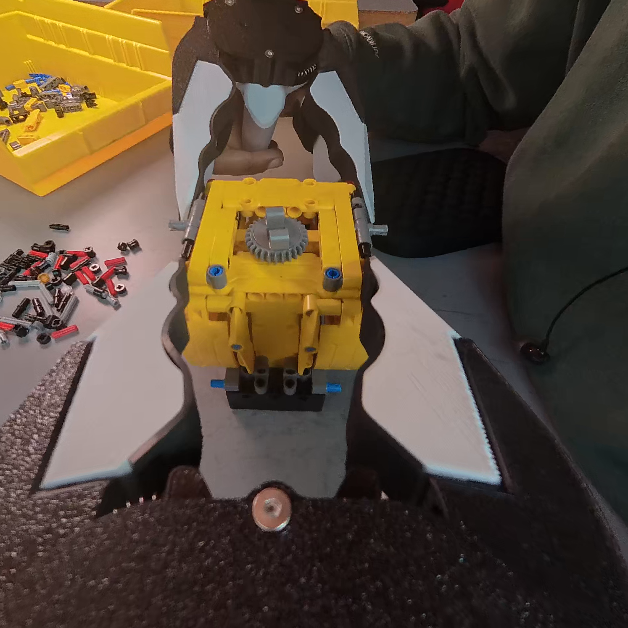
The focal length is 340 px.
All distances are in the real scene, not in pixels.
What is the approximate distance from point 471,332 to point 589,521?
0.21 m

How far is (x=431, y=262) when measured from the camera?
11.68 inches

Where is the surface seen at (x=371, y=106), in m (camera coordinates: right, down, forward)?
(0.055, -0.213, 0.338)

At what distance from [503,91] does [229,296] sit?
0.37m

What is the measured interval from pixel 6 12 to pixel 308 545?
683mm

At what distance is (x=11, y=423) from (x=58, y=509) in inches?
1.02

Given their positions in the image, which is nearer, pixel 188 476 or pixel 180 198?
pixel 188 476

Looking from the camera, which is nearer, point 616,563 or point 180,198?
point 616,563

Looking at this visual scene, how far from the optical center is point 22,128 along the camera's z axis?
14.32 inches

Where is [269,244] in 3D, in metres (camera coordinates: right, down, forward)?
(-0.021, -0.031, 0.143)

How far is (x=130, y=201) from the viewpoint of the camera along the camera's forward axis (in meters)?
0.31

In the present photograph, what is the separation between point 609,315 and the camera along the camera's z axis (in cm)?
19.9

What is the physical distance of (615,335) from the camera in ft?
0.64

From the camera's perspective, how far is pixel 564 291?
223 millimetres

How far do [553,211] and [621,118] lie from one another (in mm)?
57

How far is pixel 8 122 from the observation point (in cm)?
36.5

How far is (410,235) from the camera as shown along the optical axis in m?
0.29

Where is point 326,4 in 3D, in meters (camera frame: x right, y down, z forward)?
(0.016, -0.459, 0.476)

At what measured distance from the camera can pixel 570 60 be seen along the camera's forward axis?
0.926 feet

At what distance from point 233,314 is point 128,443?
0.07 meters
